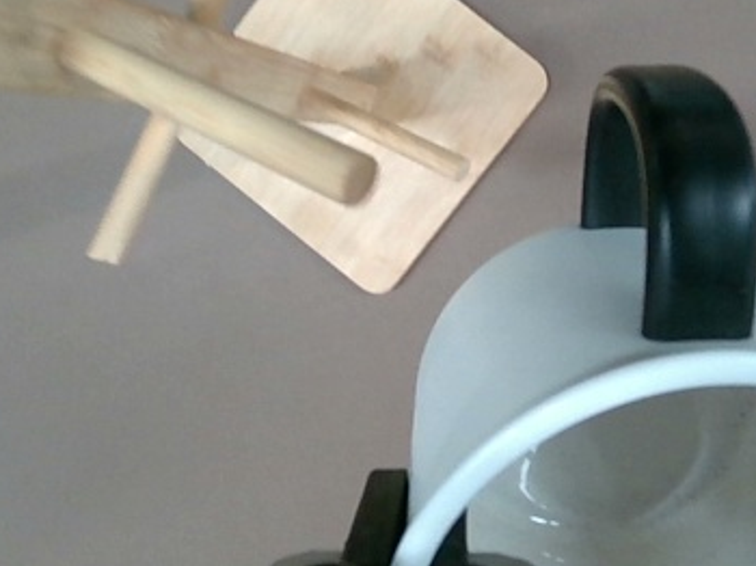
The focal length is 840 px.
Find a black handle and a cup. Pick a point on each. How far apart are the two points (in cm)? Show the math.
Black handle: at (668, 152), depth ~ 11.9 cm
Cup: at (644, 329), depth ~ 12.4 cm
Difference across the image ~ 2.6 cm
Depth difference = 12.4 - 11.9 = 0.5 cm
Distance = sqrt(difference across the image**2 + depth difference**2) = sqrt(2.6**2 + 0.5**2) = 2.6 cm
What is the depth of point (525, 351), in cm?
13.5
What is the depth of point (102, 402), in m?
0.515
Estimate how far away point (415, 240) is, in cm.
47.4
